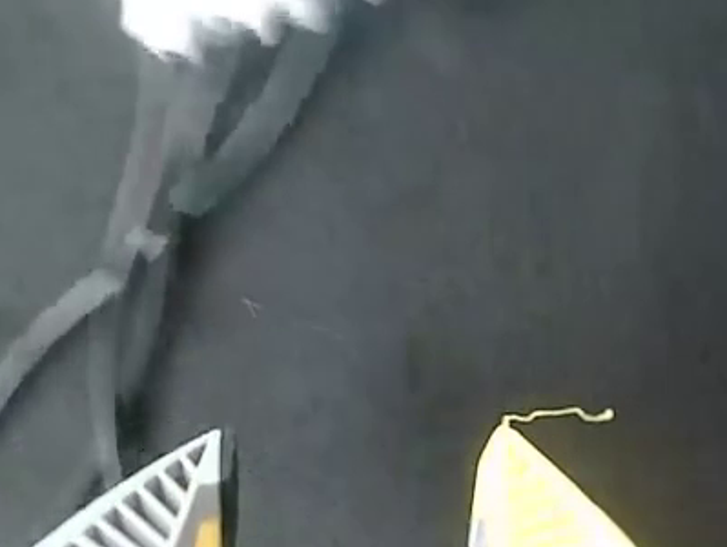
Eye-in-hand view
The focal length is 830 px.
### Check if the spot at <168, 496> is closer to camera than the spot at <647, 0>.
yep

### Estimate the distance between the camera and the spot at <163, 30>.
approximately 17.4 centimetres

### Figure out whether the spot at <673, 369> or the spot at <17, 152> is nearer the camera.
the spot at <673, 369>

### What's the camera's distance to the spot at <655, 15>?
approximately 17.1 centimetres

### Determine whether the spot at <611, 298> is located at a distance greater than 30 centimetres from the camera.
nope

